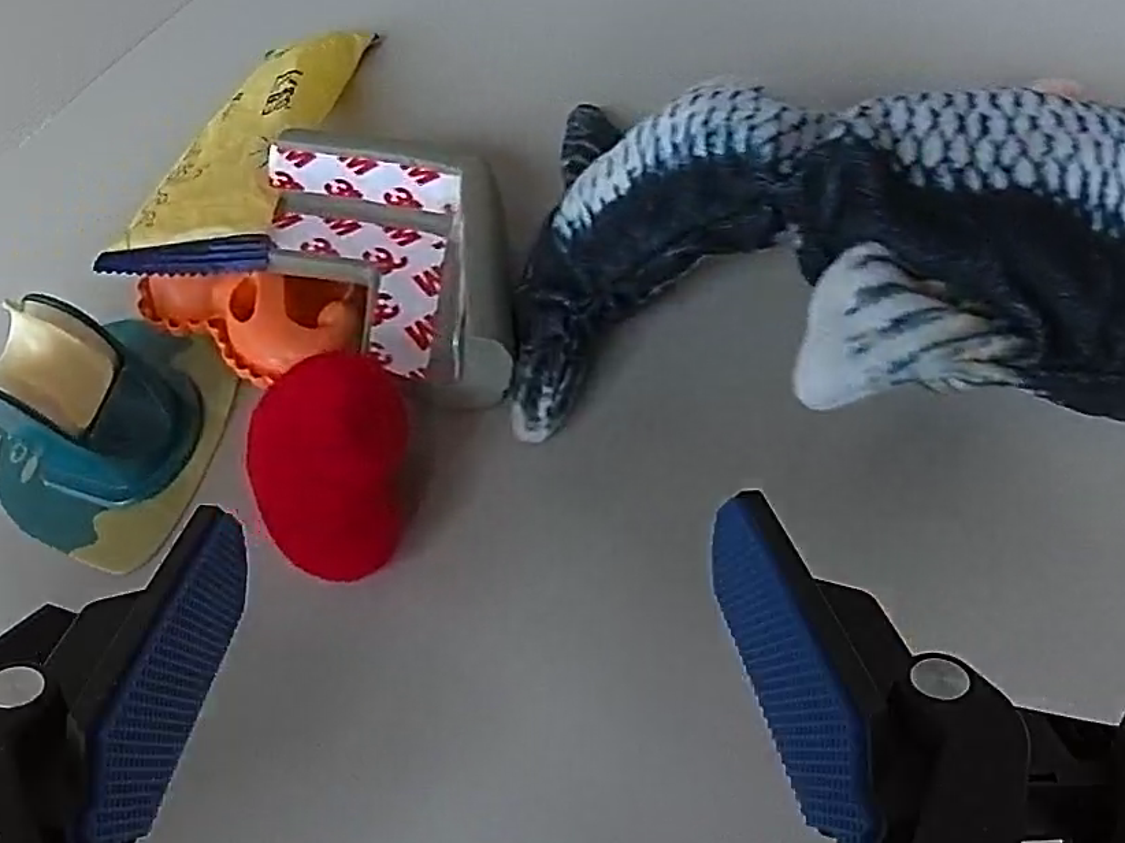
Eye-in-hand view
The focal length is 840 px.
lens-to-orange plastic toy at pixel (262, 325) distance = 0.204 meters
